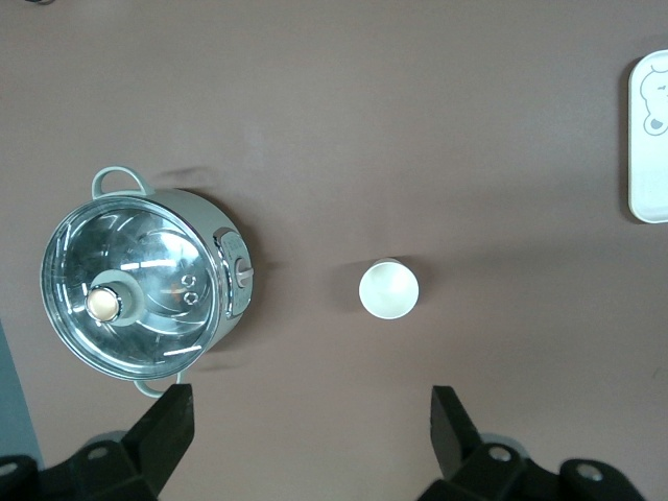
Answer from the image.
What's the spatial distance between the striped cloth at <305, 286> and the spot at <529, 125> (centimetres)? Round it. The camera can't see the striped cloth from here.
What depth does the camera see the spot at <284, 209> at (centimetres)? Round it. 61 cm.
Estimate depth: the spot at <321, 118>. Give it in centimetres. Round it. Roughly 58 cm from the viewpoint.
